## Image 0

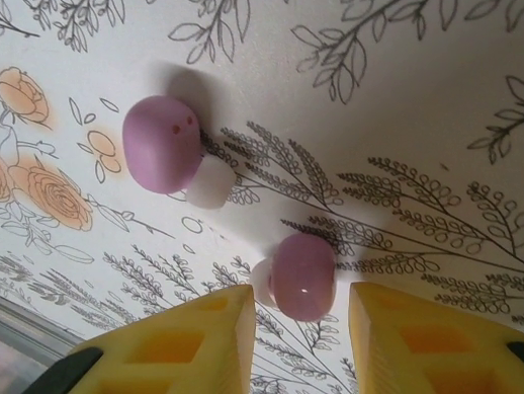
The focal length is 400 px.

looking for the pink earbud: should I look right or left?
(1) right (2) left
(2) left
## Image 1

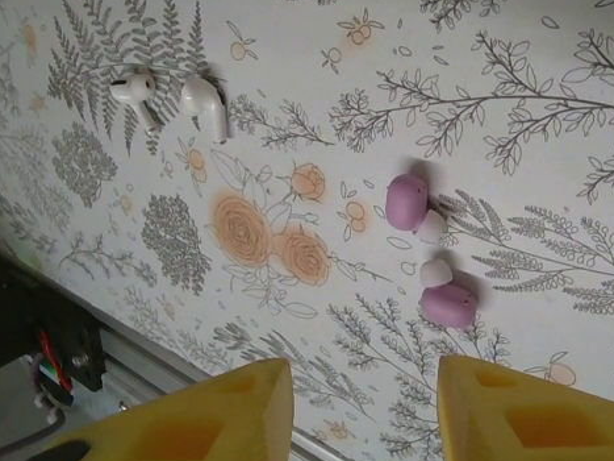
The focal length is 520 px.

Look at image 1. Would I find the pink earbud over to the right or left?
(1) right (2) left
(1) right
